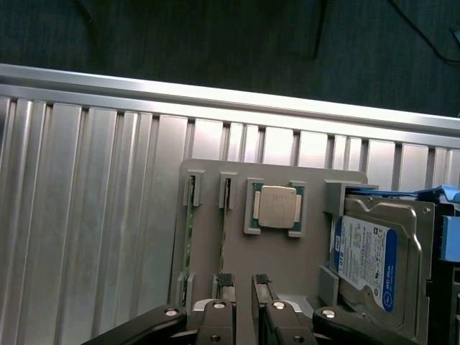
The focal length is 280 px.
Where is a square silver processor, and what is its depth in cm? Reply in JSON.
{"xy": [277, 206], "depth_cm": 29.6}
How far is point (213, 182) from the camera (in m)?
0.309
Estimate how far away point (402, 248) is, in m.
0.188
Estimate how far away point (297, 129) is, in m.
0.320
